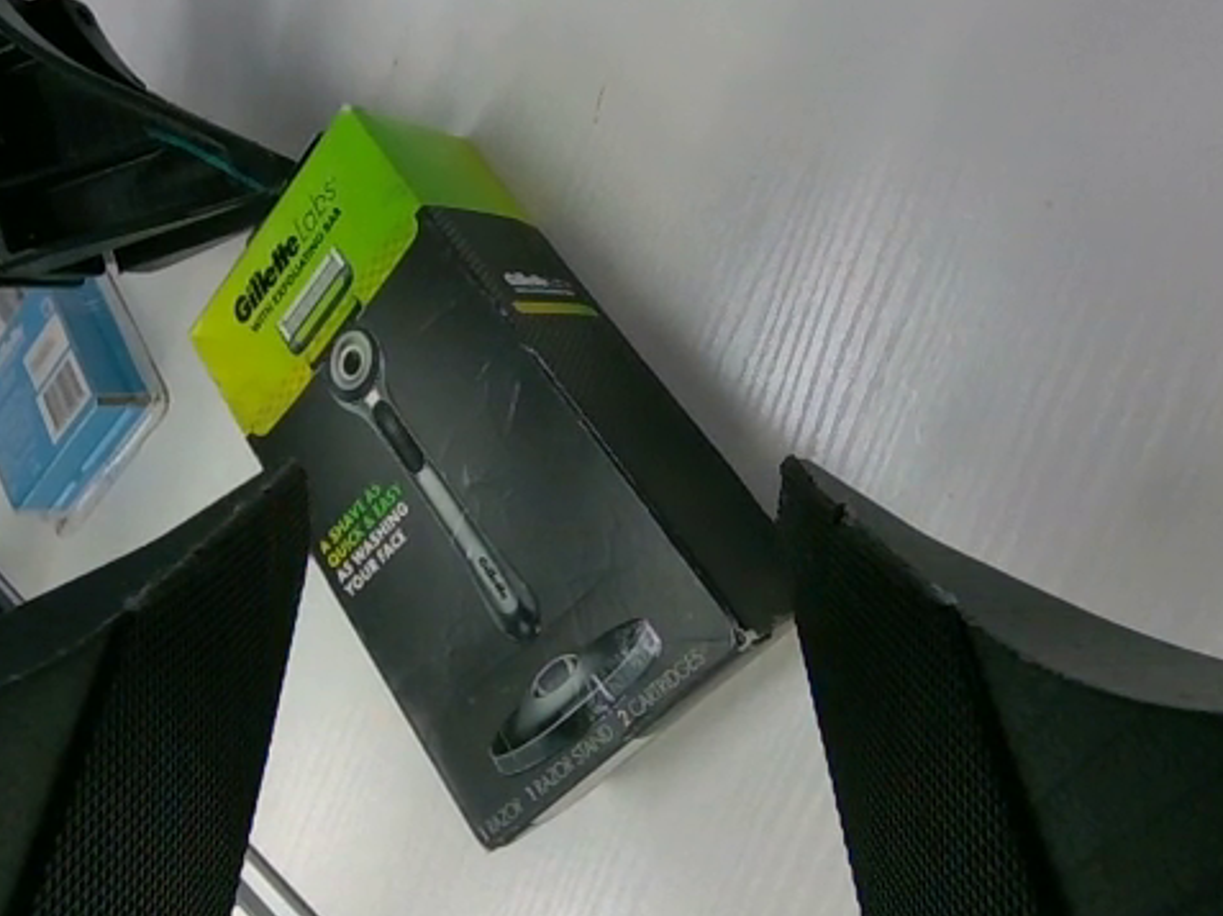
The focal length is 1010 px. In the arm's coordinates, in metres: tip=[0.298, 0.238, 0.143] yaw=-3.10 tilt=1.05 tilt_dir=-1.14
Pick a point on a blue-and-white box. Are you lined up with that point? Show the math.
Blue-and-white box: at (62, 393)
Spot straight below the gripper: (824, 449)
Gap right in the picture ≈ -0.312 m
Gap up in the picture ≈ 0.019 m
Picture right, in the arm's axes = (cos(yaw), sin(yaw)) = (cos(-3.10), sin(-3.10)) = (-0.999, -0.042)
Picture up, in the arm's axes = (-sin(yaw), cos(yaw)) = (0.042, -0.999)
Move = gap right · picture right + gap up · picture up = -0.312 · (-0.999, -0.042) + 0.019 · (0.042, -0.999) = (0.312, -0.006) m
Target = tip + move = (0.298, 0.238) + (0.312, -0.006) = (0.610, 0.232) m
Distance to move = √(0.312² + (-0.006)²) = 0.312 m
Lined up (within 0.02 m)? 0.312 ≥ 0.02, so no
